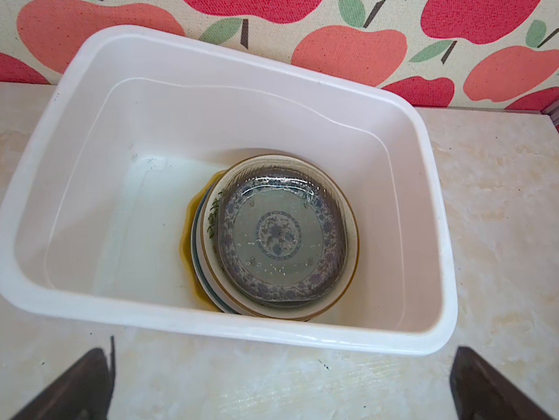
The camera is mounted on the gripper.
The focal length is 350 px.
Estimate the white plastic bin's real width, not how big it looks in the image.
Roughly 9 inches
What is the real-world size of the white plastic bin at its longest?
Roughly 13 inches
